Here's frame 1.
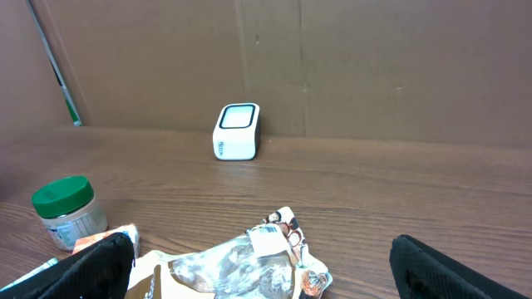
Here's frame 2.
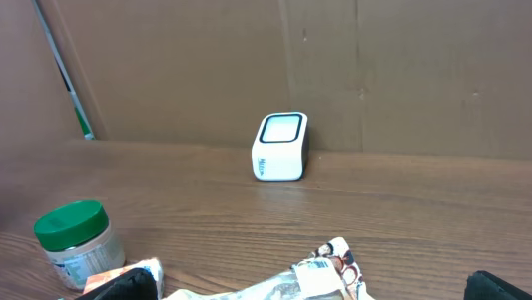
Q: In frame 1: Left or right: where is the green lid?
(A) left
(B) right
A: A
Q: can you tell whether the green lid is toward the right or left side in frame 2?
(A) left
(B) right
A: A
